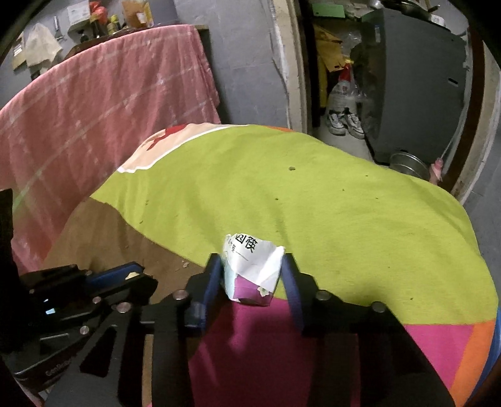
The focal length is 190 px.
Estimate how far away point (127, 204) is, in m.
0.193
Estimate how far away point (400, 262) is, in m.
0.086
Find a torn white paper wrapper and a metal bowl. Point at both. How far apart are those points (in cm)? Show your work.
Torn white paper wrapper: pixel (254, 269), depth ~ 10.4 cm
Metal bowl: pixel (407, 163), depth ~ 64.9 cm
Offset across the image ~ 77.6 cm
Depth offset = 64.9 - 10.4 = 54.5 cm
Straight-line distance = sqrt(offset across the image**2 + depth offset**2) = sqrt(77.6**2 + 54.5**2) = 94.8 cm
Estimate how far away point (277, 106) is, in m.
0.529
